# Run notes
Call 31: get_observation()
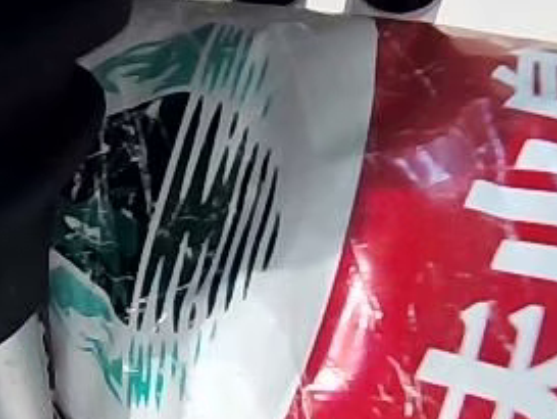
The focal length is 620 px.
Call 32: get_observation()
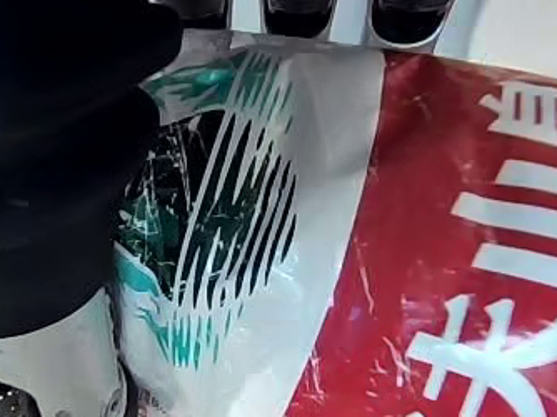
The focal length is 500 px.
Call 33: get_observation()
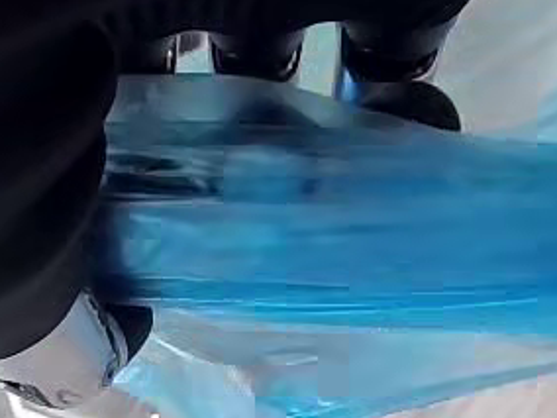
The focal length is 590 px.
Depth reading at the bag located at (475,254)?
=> 10.7 centimetres.
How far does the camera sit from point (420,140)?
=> 12.5 centimetres.
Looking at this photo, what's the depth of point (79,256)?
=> 7.9 centimetres.
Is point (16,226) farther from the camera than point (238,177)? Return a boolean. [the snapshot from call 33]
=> False
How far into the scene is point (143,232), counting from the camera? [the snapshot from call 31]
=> 7.6 centimetres.
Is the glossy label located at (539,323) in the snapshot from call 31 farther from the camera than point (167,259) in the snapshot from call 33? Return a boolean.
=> False
